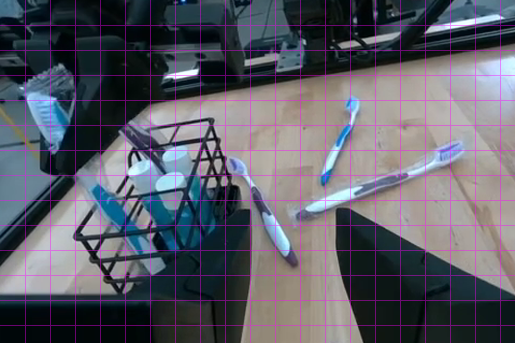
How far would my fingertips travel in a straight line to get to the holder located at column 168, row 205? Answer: 17.3 centimetres
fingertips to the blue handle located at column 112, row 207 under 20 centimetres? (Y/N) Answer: Y
